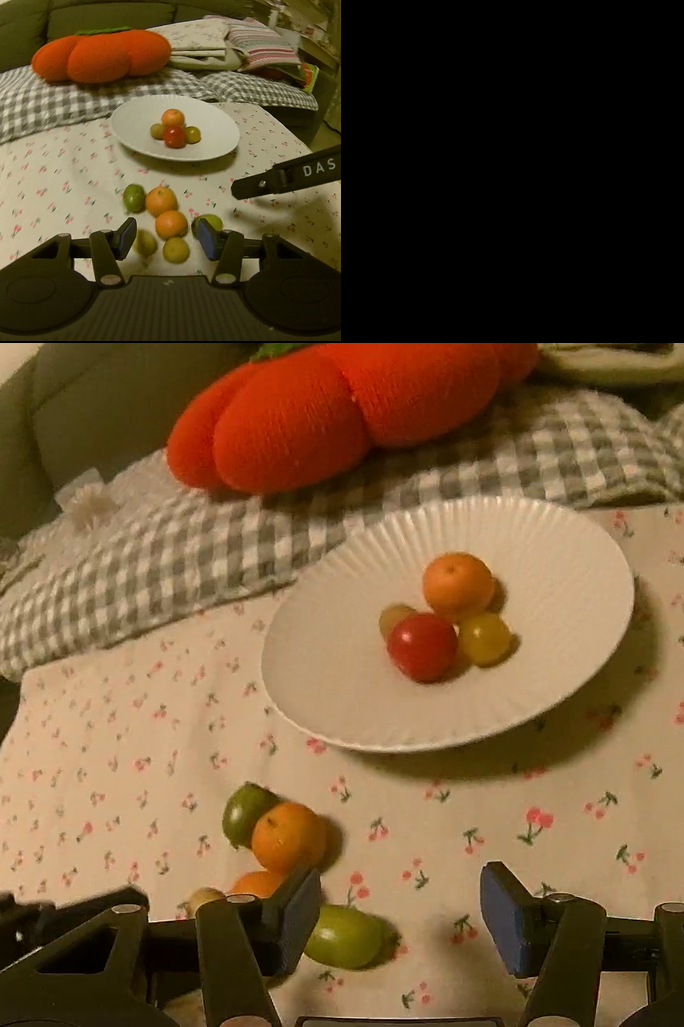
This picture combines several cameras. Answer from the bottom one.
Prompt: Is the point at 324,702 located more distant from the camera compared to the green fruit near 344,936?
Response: yes

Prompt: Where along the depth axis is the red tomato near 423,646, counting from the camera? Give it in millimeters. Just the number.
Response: 275

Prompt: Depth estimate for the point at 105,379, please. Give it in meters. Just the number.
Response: 0.856

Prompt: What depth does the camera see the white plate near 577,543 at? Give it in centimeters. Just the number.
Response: 27.7

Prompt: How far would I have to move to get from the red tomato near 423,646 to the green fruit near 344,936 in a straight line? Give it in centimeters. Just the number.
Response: 15.2

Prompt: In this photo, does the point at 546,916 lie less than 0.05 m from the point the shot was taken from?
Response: no

